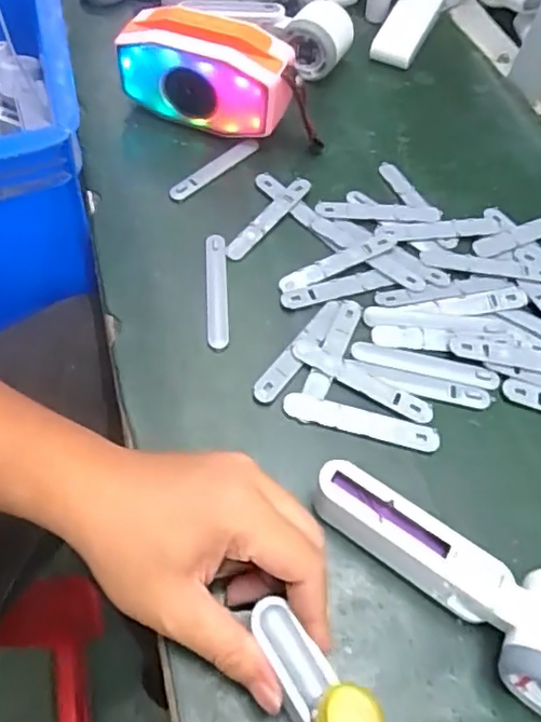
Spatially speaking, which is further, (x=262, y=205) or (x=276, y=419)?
(x=262, y=205)

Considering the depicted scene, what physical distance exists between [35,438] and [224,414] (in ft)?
0.424

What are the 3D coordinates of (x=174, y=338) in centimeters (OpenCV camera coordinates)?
(-6.8, -1.7, 44.6)

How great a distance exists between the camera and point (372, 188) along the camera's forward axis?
0.520 m

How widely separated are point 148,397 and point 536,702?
25.4cm

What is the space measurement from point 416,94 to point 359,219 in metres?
0.173

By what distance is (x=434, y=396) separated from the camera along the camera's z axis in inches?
17.44

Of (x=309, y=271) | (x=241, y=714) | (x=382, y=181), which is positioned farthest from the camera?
(x=382, y=181)

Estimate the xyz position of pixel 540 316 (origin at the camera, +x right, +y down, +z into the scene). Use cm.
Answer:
(18.5, -3.5, 47.0)

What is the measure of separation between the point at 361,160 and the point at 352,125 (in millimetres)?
43

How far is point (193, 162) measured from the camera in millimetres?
511

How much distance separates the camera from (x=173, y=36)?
454 millimetres

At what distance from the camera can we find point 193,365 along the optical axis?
1.443ft

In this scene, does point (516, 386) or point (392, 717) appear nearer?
point (392, 717)

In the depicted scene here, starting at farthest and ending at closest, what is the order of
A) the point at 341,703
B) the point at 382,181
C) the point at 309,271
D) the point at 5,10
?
the point at 5,10 > the point at 382,181 > the point at 309,271 > the point at 341,703

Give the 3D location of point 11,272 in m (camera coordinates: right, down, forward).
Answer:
(-0.203, -0.068, 0.475)

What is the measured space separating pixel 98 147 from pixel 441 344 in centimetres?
32.5

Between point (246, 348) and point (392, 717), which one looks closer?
point (392, 717)

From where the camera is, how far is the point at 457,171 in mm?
532

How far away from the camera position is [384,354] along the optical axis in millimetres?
452

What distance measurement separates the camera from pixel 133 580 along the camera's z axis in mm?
326

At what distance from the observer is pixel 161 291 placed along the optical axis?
1.517 feet

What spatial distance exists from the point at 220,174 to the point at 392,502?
0.284 meters
